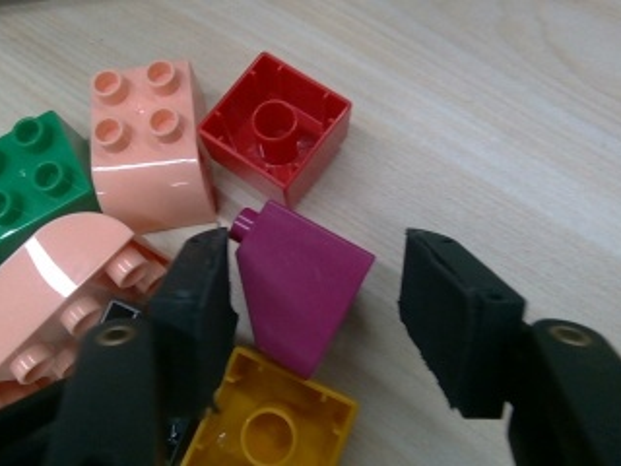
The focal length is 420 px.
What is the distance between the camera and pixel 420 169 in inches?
5.41

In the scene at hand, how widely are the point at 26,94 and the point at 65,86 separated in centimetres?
1.5

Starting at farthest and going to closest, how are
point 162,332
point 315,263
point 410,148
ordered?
point 410,148
point 315,263
point 162,332

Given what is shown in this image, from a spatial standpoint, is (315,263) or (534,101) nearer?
(315,263)

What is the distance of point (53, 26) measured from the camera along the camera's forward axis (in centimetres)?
15.4

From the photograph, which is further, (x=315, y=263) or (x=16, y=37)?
(x=16, y=37)

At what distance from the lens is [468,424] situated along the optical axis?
118mm

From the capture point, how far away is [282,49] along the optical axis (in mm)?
150

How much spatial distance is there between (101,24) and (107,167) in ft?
0.245

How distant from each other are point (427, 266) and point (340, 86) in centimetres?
8.4

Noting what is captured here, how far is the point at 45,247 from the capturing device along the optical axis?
9.9 cm

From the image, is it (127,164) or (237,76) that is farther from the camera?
(237,76)

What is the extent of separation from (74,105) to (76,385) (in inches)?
4.91

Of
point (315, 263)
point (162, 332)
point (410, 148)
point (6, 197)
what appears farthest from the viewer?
point (410, 148)

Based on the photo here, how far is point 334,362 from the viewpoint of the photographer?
0.122m

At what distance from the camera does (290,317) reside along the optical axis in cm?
9.3

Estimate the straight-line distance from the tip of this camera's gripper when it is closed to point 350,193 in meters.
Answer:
0.032

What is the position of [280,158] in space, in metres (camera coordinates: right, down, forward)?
(-0.009, -0.022, 0.126)

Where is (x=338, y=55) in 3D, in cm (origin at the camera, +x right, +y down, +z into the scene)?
(1.0, -6.2, 14.9)

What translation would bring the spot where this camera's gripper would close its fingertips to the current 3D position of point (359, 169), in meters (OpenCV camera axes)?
(0.015, -0.027, 0.025)

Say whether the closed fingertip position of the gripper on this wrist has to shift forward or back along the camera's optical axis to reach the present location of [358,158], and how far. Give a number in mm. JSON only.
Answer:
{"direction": "forward", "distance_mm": 26}

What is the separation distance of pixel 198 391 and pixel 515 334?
0.173 feet

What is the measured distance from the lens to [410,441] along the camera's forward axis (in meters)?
0.117

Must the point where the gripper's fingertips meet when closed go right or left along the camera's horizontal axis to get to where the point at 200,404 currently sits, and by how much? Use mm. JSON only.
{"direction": "left", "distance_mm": 19}

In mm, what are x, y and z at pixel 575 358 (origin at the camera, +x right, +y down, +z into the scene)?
(38, 18, 63)

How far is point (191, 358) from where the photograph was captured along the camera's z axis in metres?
0.067

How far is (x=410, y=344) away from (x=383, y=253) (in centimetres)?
2.8
